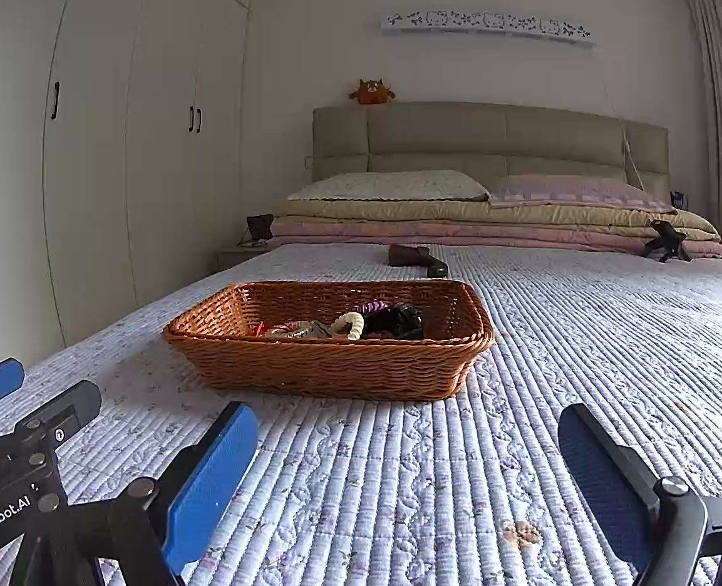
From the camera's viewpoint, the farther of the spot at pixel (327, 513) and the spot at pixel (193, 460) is the spot at pixel (327, 513).
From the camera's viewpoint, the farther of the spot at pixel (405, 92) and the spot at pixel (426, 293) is the spot at pixel (405, 92).
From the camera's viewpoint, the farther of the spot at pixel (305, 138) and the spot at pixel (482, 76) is the spot at pixel (305, 138).
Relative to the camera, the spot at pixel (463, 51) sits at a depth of 1.67 m.
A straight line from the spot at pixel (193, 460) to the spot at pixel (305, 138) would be 2.10 m long.
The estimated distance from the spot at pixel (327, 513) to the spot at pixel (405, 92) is 2.00 m.
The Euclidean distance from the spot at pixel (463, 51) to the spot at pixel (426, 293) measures 1.82 m.
